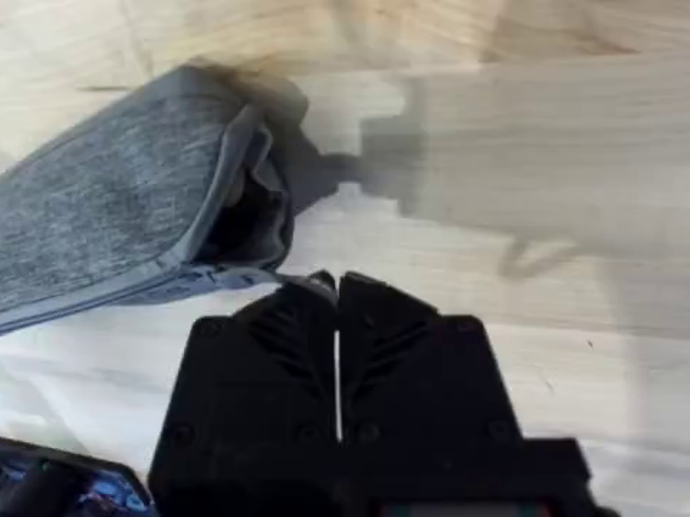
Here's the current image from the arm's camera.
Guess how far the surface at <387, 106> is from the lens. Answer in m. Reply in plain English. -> The range from the camera to the surface at <387, 106> is 0.226 m.
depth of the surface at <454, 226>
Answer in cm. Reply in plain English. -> From the viewpoint of this photo, the surface at <454, 226> is 25.3 cm away.
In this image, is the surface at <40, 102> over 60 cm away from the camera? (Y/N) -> N
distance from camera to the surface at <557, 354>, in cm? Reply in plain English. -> The distance between the lens and the surface at <557, 354> is 28.4 cm.
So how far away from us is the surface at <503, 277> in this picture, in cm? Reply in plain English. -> The camera is separated from the surface at <503, 277> by 26.4 cm.
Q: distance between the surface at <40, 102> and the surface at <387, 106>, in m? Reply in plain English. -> The surface at <40, 102> and the surface at <387, 106> sit about 0.189 m from each other.
